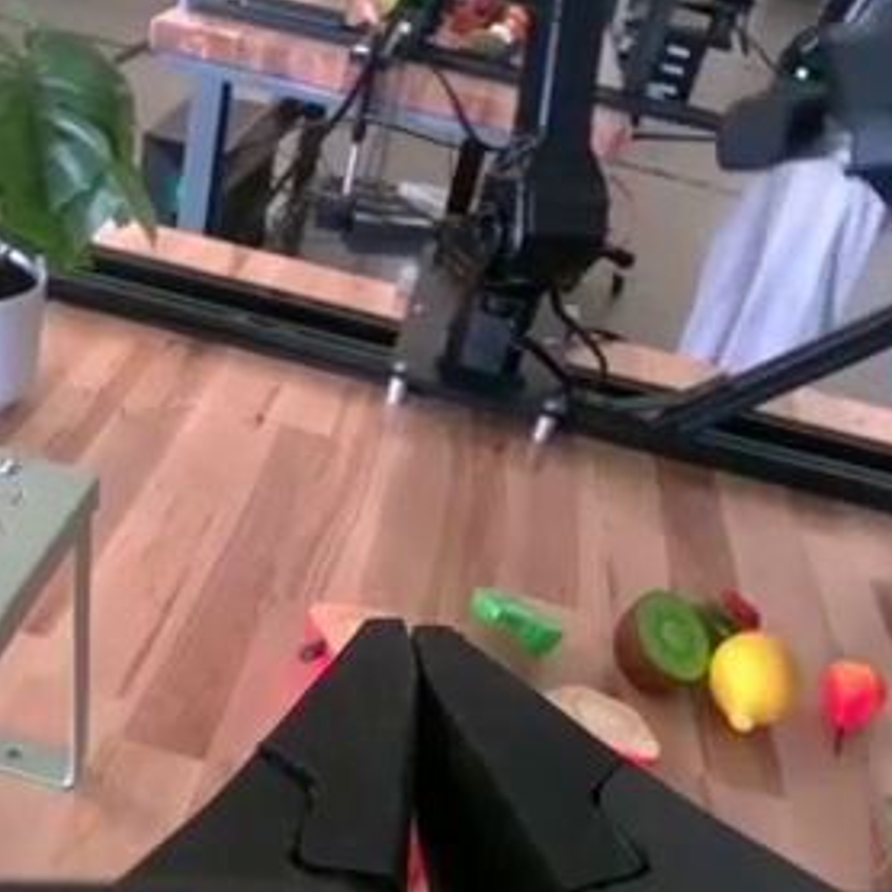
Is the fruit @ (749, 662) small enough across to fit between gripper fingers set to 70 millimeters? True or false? true
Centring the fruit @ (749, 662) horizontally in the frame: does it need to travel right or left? left
